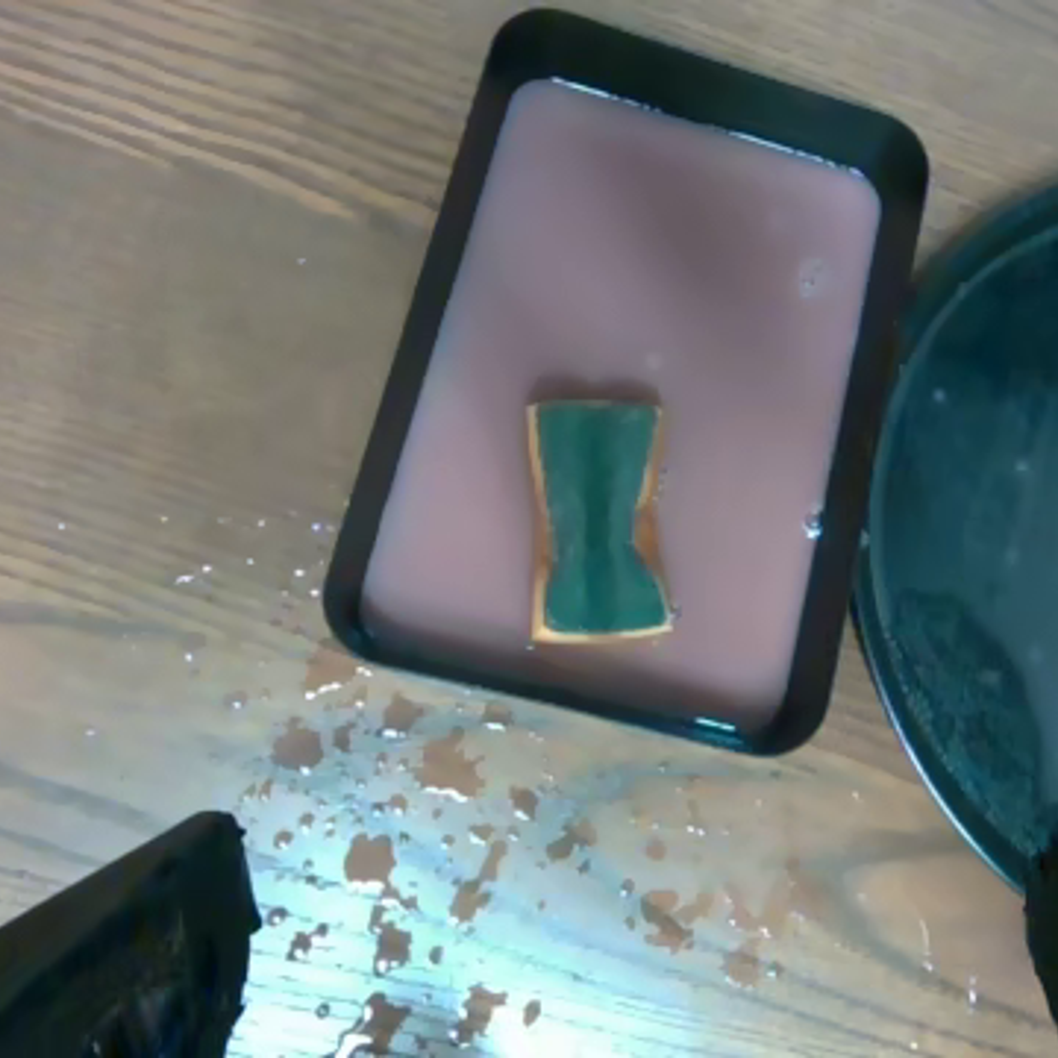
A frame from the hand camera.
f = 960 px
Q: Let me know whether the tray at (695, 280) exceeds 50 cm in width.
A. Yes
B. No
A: B
